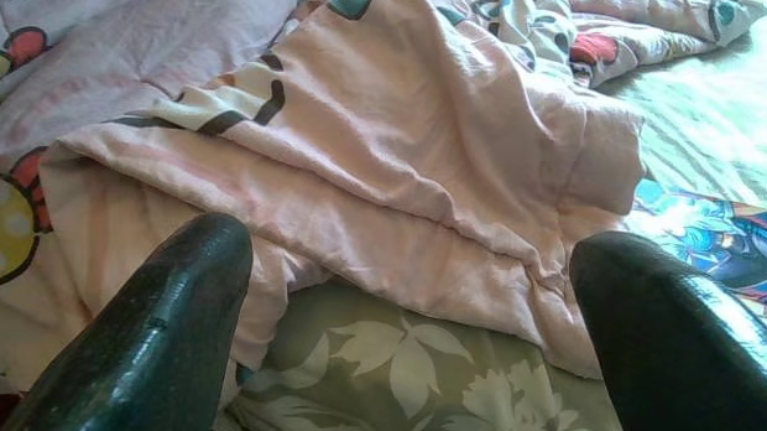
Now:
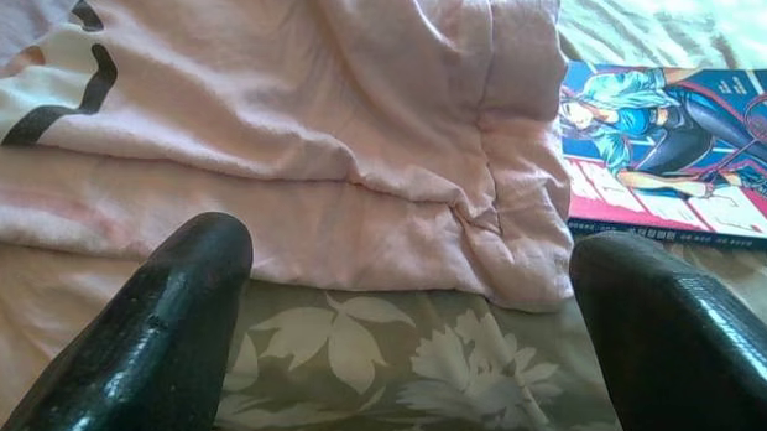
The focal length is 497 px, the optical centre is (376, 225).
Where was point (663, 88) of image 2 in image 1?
[731, 218]
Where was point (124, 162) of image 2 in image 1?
[276, 164]
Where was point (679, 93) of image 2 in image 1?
[746, 226]
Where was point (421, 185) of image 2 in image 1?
[502, 239]
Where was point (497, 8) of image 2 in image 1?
[591, 113]
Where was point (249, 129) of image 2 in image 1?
[375, 162]
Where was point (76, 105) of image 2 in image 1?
[252, 117]
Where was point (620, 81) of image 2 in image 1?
[690, 204]
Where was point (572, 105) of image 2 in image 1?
[642, 214]
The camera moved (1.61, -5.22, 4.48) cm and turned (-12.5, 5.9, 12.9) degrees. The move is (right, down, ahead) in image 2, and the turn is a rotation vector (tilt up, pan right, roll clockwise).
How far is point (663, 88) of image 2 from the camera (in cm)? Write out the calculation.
In image 1: (731, 218)
Lens distortion: small
With the camera's turn undone = (731, 218) rotated by (12.5, -5.9, -12.9) degrees = (650, 39)
Disparity in y = 39 − 88 = -49 px
Pixels from centre = 39 − 225 = -186 px
Depth = (focal length × move down − pixels from centre × move ahead) / disparity = (497 × (-5.22) − (-186) × 4.48) / (-49) = (-2594.34 − (-833.28)) / (-49) = -1761.06 / (-49) = 35.9 cm
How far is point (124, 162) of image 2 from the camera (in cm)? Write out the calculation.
In image 1: (276, 164)
Lens distortion: small
With the camera's turn undone = (276, 164) rotated by (12.5, -5.9, -12.9) degrees = (191, 79)
Disparity in y = 79 − 162 = -83 px
Pixels from centre = 79 − 225 = -146 px
Depth = (focal length × move down − pixels from centre × move ahead) / disparity = (497 × (-5.22) − (-146) × 4.48) / (-83) = (-2594.34 − (-654.08)) / (-83) = -1940.26 / (-83) = 23.4 cm
